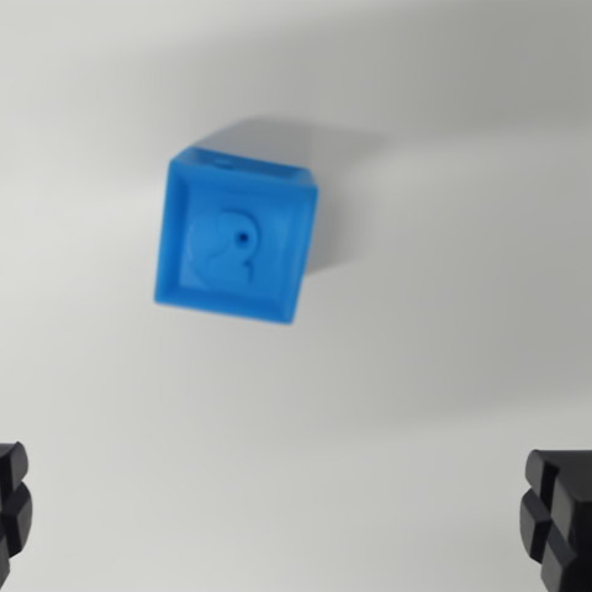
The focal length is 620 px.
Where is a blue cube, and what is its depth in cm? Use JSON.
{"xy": [237, 222], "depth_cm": 22.7}
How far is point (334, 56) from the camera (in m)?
0.256
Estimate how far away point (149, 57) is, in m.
0.255
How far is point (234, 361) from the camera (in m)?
0.297
